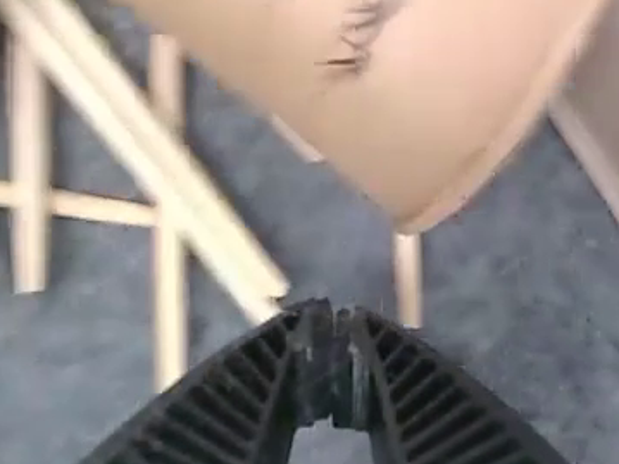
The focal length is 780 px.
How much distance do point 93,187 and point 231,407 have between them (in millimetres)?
94

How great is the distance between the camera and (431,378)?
11.1 centimetres

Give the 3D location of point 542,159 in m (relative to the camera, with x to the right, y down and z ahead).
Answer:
(0.064, -0.020, 0.210)

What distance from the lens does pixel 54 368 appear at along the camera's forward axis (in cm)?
18.3

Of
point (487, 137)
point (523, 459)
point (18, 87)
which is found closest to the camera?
point (523, 459)

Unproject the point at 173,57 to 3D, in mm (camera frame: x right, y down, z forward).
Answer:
(-32, -42, 188)

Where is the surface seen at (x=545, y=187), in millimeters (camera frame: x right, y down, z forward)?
(65, -12, 210)

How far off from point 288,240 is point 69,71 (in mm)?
63

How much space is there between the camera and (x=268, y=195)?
0.194 meters

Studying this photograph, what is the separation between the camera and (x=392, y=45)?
0.133 metres

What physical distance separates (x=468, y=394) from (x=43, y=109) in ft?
0.400

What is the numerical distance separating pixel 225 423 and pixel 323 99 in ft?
0.205

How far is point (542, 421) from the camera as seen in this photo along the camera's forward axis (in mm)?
207

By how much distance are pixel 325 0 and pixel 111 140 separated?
0.068 metres

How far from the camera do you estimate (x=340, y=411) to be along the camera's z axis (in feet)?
0.409

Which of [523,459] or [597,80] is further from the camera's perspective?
[597,80]

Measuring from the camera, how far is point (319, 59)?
0.139m

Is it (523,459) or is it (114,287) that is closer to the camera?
(523,459)

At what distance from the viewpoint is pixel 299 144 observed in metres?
0.196

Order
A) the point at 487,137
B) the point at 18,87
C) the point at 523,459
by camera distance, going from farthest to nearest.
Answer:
the point at 18,87, the point at 487,137, the point at 523,459

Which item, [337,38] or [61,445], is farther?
[61,445]

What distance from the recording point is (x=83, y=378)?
0.603 ft
